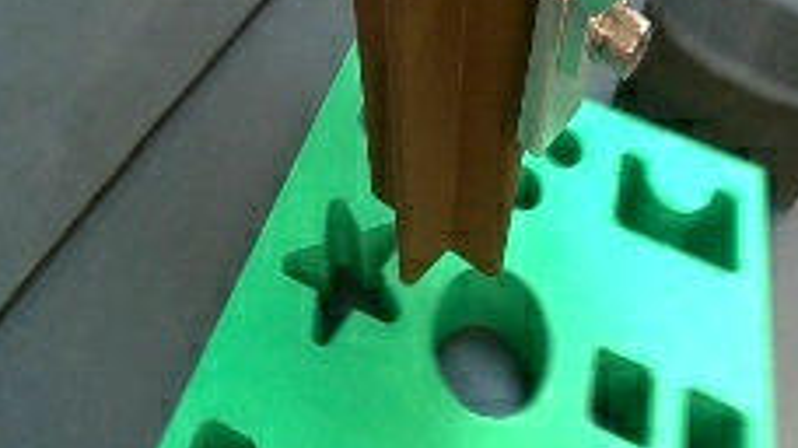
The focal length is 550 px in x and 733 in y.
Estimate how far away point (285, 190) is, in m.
0.269
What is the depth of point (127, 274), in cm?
29.7
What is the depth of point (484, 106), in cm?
13.7
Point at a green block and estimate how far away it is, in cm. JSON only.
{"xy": [631, 302], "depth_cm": 25.2}
